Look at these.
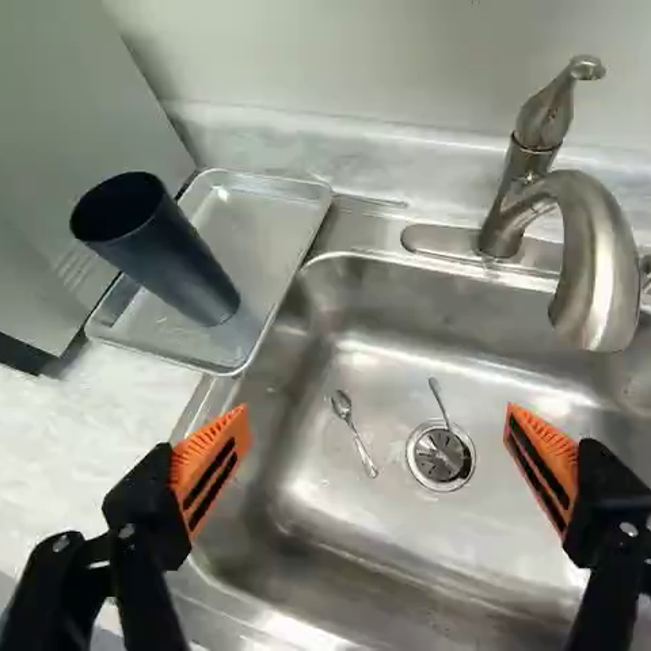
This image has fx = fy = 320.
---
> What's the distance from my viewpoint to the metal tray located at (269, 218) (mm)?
502 mm.
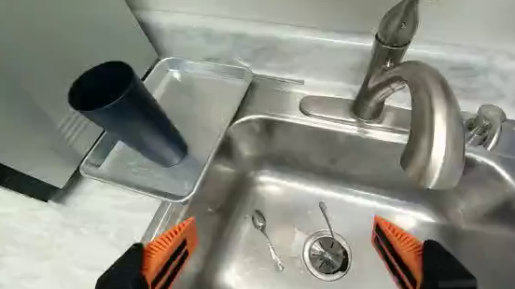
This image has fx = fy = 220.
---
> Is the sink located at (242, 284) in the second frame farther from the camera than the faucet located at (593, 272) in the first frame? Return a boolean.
True
